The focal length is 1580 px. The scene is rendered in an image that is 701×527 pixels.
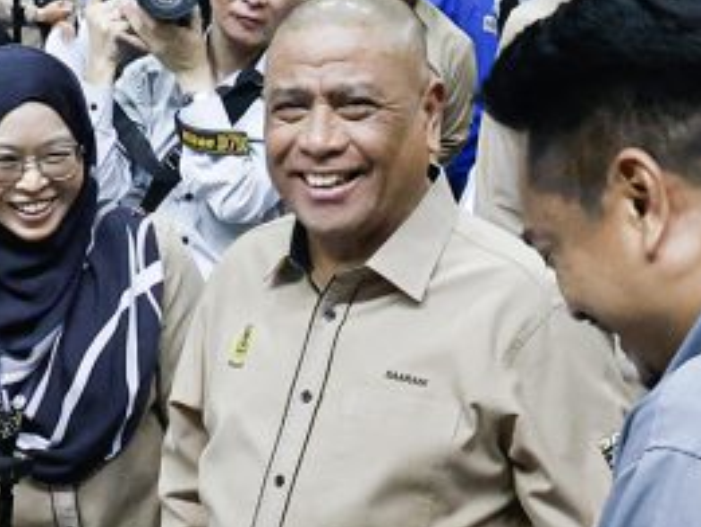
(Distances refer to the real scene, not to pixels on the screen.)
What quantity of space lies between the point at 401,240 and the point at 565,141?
1.92 ft

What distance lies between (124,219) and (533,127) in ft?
3.48

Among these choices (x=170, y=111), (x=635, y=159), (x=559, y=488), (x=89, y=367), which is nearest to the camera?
(x=635, y=159)

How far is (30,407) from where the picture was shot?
2136 millimetres

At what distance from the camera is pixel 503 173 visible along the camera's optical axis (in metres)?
3.21

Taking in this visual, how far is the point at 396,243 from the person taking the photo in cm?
188

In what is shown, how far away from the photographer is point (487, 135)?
3.40 m

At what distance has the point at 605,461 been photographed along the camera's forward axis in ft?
5.98

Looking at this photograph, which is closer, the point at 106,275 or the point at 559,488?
the point at 559,488

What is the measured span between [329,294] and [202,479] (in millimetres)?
279

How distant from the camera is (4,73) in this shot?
2.17m

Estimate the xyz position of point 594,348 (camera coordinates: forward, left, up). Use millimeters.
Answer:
(1832, -278, -97)

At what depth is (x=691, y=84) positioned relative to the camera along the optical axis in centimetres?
126

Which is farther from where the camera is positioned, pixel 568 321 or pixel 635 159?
pixel 568 321

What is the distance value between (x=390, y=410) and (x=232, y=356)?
25 cm

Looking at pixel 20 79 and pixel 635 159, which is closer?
pixel 635 159

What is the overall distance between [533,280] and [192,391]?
18.3 inches

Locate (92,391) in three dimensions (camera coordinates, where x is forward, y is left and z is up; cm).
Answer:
(213, 35, -17)

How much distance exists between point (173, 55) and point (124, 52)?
115 millimetres

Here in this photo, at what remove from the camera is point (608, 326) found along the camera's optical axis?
137 cm

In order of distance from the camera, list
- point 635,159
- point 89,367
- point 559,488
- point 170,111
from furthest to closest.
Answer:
1. point 170,111
2. point 89,367
3. point 559,488
4. point 635,159

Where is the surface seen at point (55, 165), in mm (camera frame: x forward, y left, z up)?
(2187, 413, 138)

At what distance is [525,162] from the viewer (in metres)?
1.37
